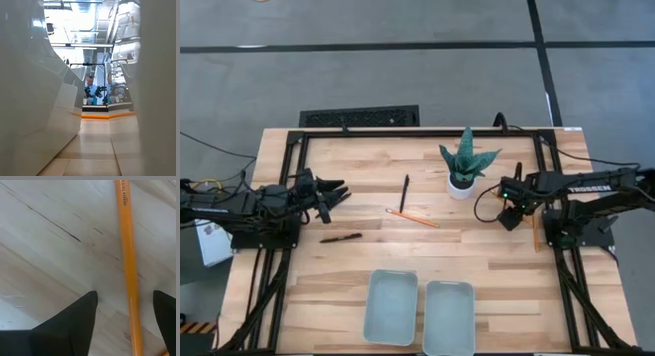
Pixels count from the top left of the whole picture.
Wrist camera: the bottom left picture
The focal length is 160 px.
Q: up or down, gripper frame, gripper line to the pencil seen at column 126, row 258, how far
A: Up 26 mm
